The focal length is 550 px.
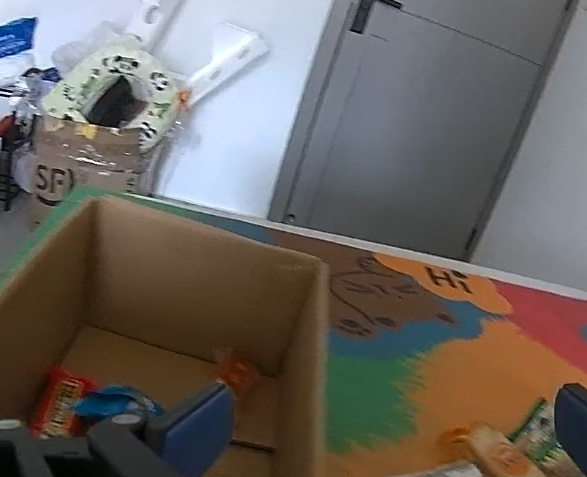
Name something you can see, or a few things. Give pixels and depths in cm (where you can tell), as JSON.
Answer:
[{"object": "grey door", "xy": [460, 80], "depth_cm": 191.4}, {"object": "open cardboard box", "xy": [300, 344]}, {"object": "red packet", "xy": [62, 400], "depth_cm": 27.0}, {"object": "blue packet", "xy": [113, 402]}, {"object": "colourful table mat", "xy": [475, 358], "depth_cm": 46.8}]

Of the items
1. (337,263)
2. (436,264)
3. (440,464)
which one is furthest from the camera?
(436,264)

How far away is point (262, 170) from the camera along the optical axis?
2.042 m

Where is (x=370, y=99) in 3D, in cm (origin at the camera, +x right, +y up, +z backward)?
(27.0, 50.9, -194.2)

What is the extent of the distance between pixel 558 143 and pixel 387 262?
143.9cm

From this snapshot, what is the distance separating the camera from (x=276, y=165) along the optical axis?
203.3 cm

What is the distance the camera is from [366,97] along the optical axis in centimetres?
193.9

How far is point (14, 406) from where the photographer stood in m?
0.249

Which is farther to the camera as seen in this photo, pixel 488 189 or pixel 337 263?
pixel 488 189

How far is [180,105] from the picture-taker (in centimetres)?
164.2

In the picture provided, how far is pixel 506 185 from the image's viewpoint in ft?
6.731

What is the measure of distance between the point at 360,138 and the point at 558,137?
0.729 metres

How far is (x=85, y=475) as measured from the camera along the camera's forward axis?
9.3 centimetres

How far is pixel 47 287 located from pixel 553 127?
6.204 ft

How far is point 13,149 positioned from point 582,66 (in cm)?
204.7

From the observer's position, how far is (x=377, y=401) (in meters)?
0.385

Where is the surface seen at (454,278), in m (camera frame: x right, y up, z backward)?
(0.185, -0.046, -0.611)

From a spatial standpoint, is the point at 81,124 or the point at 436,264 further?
the point at 81,124
